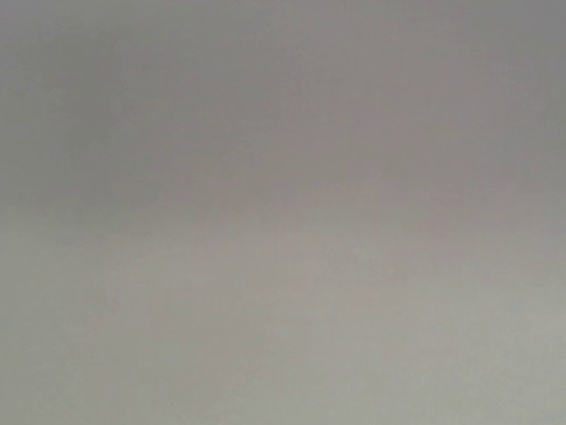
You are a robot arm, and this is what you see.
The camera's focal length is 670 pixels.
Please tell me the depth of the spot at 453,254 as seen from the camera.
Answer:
10.1 inches
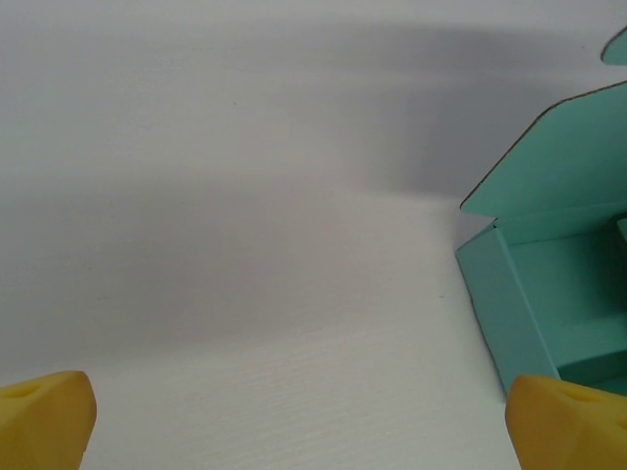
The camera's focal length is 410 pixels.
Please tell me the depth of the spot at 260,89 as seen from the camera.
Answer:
11.1 inches
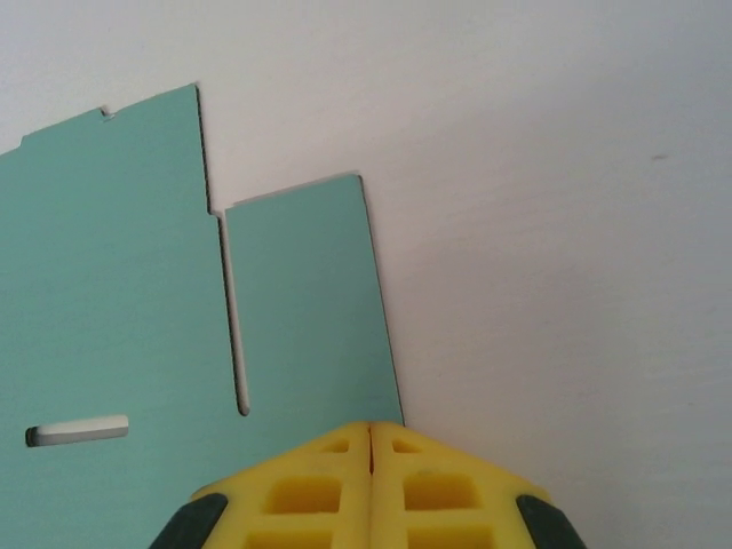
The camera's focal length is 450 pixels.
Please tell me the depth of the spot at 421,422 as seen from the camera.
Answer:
3.6 inches
